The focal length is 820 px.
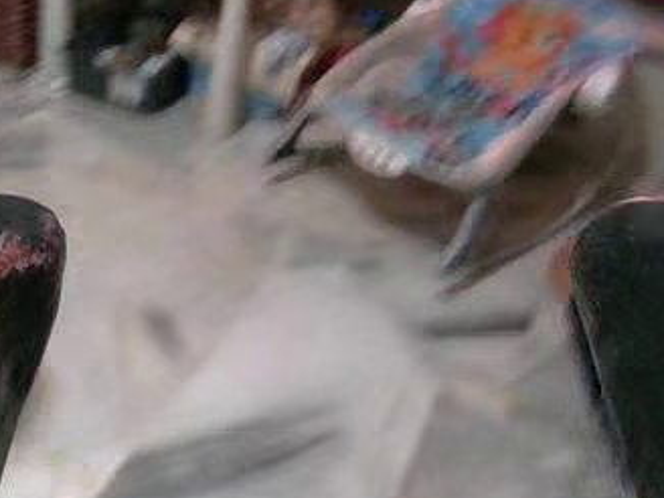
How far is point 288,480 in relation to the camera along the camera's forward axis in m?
1.01

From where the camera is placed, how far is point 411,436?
1.10 m

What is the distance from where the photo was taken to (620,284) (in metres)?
0.09

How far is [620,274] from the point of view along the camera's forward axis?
3.72 inches

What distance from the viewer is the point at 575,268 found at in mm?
109

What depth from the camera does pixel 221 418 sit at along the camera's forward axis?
1.06 metres

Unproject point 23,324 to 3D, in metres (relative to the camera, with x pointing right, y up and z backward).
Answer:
(-0.033, -0.008, -0.087)

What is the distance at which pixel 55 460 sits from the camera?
3.179ft

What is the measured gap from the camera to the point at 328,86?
1.42 metres

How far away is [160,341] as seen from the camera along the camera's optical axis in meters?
1.15
